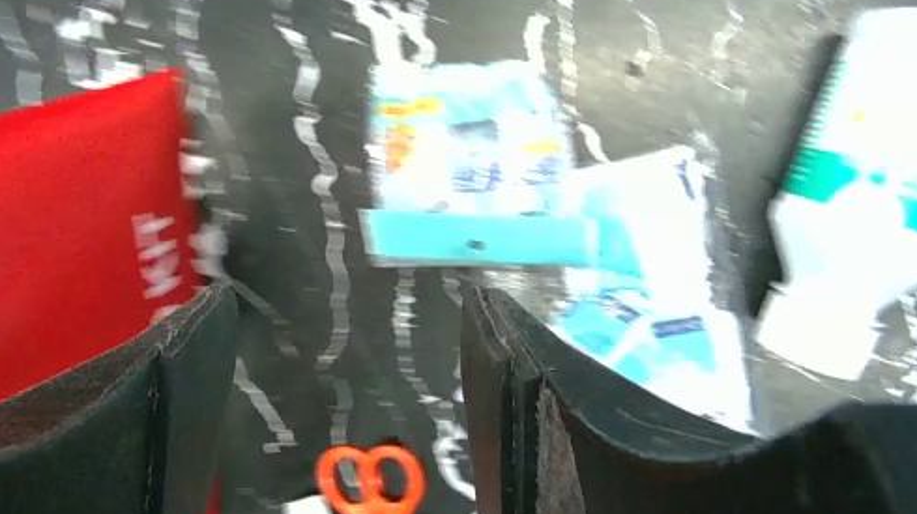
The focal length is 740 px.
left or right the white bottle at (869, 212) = Right
